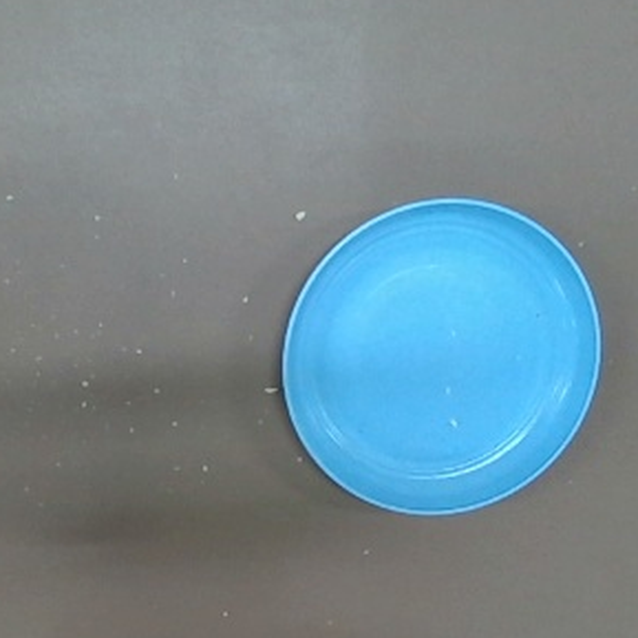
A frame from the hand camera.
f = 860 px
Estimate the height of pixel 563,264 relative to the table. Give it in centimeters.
About 2.2 cm

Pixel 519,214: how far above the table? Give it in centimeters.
About 2.7 cm

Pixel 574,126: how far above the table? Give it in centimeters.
About 0.0 cm

